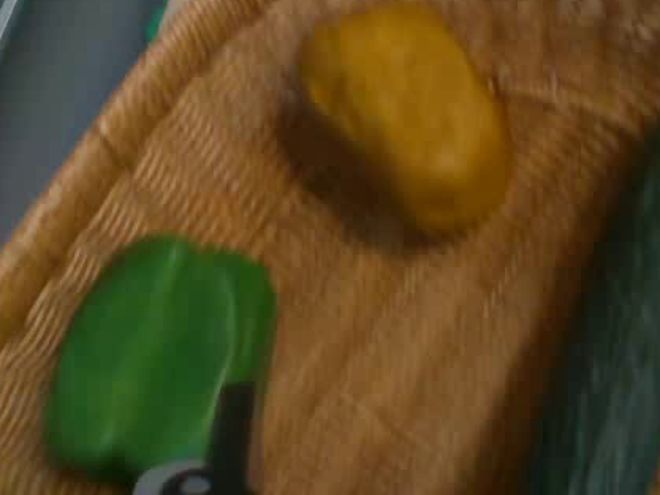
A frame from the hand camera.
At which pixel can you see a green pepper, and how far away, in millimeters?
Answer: (155, 355), 300 millimeters
